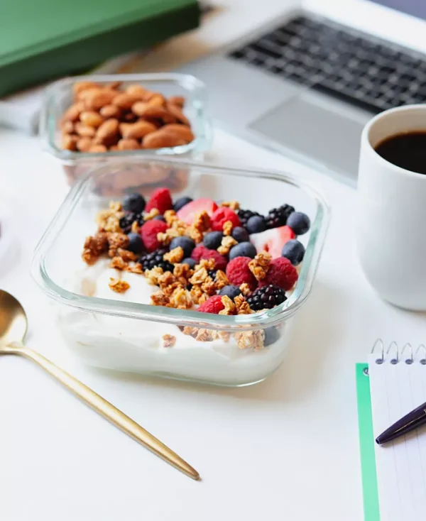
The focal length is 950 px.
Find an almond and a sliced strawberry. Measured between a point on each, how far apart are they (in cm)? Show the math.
Almond: pixel (162, 140), depth ≈ 63.6 cm
Sliced strawberry: pixel (272, 240), depth ≈ 54.5 cm
Offset in the image plane ≈ 9.7 cm
Depth offset = 63.6 − 54.5 = 9.1 cm
Straight-line distance = √(offset in the image plane² + depth offset²) = √(9.7² + 9.1²) = 13.3 cm
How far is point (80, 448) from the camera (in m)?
0.489
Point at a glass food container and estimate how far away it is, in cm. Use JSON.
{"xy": [149, 323], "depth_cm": 49.7}
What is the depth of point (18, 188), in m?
0.655
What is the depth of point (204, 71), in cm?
76.3
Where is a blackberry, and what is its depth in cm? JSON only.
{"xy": [266, 297], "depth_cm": 49.7}
